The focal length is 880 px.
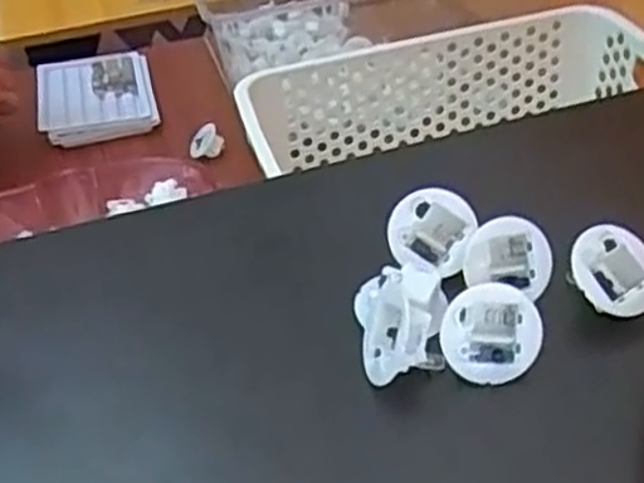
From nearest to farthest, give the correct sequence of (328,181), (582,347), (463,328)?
(463,328) < (582,347) < (328,181)

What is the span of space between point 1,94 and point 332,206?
45.6 centimetres

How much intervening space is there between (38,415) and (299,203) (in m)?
0.17

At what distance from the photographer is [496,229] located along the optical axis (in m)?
0.31

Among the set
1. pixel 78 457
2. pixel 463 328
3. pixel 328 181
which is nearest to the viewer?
pixel 463 328

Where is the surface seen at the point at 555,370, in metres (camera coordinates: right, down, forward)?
(0.089, 0.049, 0.330)

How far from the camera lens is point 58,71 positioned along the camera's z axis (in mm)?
921

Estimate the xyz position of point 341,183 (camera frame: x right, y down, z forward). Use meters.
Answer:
(0.009, -0.026, 0.392)

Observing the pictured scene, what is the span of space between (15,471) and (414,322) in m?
0.28

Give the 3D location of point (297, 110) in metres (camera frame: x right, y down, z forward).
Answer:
(-0.019, -0.103, 0.688)

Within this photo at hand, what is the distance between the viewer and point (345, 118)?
712mm

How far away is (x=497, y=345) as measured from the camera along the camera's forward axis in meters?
0.28

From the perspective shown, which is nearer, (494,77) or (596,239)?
(596,239)

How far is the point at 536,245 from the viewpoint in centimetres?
30.9

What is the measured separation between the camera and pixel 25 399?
42.5cm

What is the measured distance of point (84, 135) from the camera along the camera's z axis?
818 millimetres

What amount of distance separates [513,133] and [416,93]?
0.32 m

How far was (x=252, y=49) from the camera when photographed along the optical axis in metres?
0.89

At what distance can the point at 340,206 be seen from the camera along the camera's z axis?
40.2 centimetres

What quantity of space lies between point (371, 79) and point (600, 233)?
1.336 ft

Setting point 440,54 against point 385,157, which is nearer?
point 385,157

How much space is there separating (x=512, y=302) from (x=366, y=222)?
14.3 cm

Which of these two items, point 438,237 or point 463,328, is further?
point 438,237
